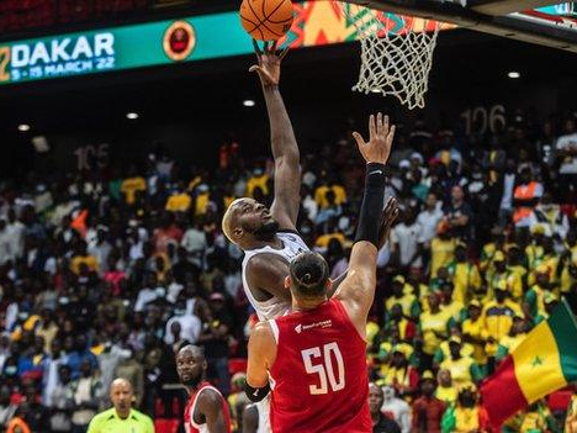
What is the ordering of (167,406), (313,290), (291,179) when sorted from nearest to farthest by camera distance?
(313,290) < (291,179) < (167,406)

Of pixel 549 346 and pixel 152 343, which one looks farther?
pixel 152 343

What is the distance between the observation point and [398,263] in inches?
685

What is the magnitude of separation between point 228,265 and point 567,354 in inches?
265

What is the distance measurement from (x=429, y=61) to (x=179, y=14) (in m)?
11.7

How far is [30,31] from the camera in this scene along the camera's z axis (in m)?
21.4

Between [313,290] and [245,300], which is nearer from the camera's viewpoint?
[313,290]

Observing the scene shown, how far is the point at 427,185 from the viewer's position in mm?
18086

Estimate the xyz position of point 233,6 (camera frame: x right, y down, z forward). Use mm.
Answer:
(-787, -3006, 19445)

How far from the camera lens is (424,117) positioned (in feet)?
72.6

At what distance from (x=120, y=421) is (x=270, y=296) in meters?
5.39

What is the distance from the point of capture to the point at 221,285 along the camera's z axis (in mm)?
18178

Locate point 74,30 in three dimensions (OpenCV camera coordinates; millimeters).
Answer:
(-3292, -2865, 20838)

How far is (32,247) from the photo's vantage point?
2138 centimetres

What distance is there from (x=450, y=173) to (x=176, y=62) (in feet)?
15.0

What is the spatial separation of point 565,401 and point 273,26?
8088 mm

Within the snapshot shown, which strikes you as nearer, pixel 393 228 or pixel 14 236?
pixel 393 228

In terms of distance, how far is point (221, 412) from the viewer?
900 cm

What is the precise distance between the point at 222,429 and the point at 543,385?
504 centimetres

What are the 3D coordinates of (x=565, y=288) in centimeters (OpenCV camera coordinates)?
(316, 82, 1553)

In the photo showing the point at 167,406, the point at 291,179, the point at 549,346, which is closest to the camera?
the point at 291,179

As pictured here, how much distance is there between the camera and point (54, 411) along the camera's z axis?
1726 centimetres

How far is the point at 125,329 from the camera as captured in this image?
17.9 metres
